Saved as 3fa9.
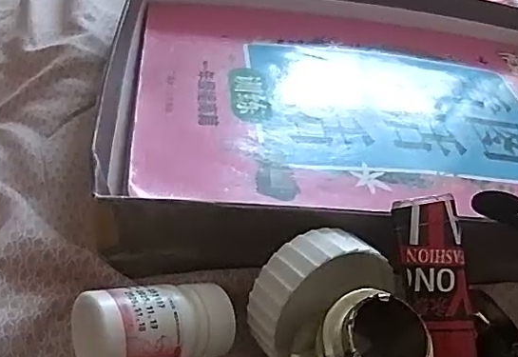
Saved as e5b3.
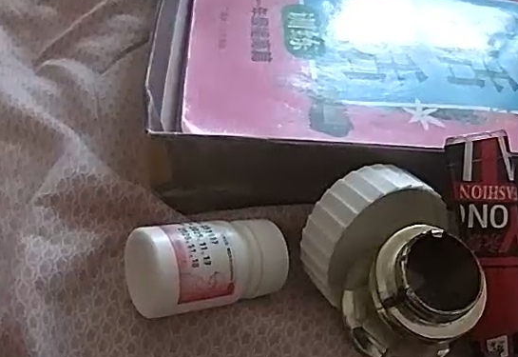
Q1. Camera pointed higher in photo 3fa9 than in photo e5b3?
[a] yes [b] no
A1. a

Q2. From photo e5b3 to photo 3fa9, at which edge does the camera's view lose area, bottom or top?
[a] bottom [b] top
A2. a

